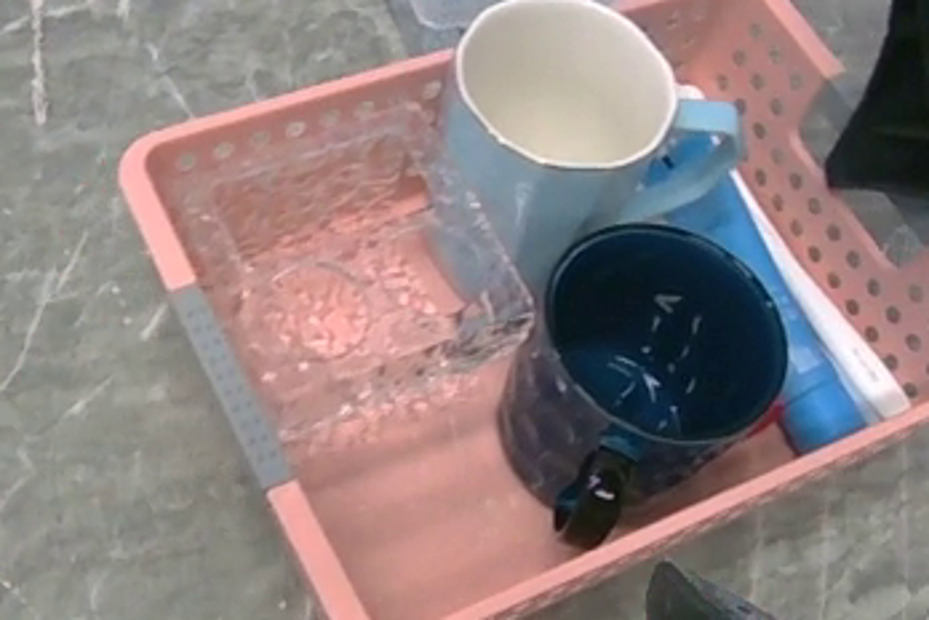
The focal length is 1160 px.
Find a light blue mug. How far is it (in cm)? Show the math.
Position in the image: (564, 110)
Opposite edges: (467, 187), (662, 57)
Apparent size = sqrt((662 - 467)^2 + (187 - 57)^2) = 234 px
True size: about 8.9 cm
Distance = focal length * true size / apparent size = 1160 * 8.9 / 234 = 44.1 cm
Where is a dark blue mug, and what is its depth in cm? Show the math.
Position in the image: (650, 370)
Opposite edges: (507, 453), (750, 273)
Apparent size = sqrt((750 - 507)^2 + (453 - 273)^2) = 302 px
True size: about 11.1 cm
Distance = focal length * true size / apparent size = 1160 * 11.1 / 302 = 42.6 cm
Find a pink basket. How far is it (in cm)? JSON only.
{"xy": [431, 551], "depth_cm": 44.8}
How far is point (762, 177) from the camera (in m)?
0.50
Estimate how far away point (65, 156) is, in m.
0.51
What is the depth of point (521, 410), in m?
0.44
